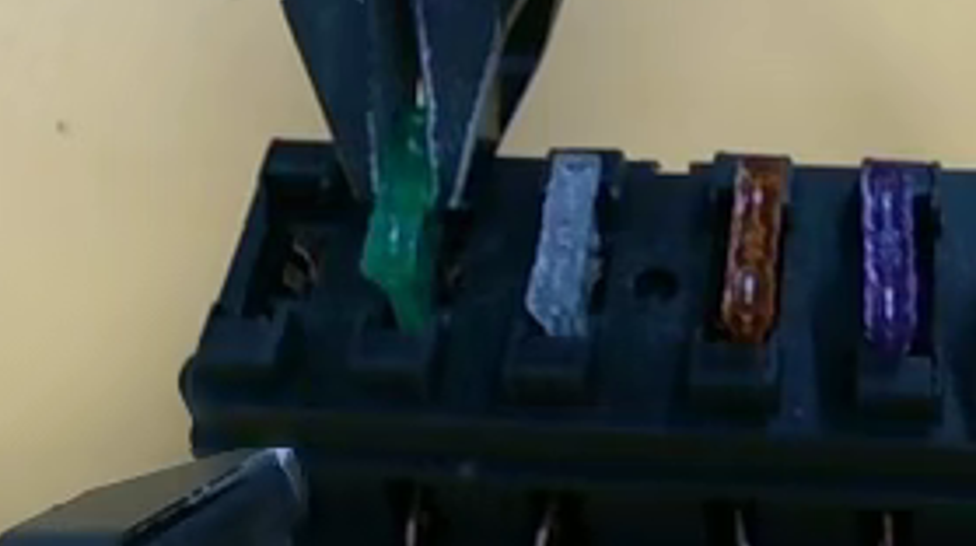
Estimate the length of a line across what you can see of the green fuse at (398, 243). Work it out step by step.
Physical size ≈ 1.8 cm
Endpoints: (398, 131), (398, 320)
Apparent size = 320 − 131 = 189 px
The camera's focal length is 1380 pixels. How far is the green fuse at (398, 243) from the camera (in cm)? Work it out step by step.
Distance = focal length × physical size ÷ apparent size = 1380 × 1.8 ÷ 189 = 13.1 cm
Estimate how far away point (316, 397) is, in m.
0.131
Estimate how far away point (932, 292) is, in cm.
13.3
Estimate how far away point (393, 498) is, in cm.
13.7
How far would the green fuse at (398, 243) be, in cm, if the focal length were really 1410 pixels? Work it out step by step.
Distance = focal length × physical size ÷ apparent size = 1410 × 1.8 ÷ 189 = 13.4 cm
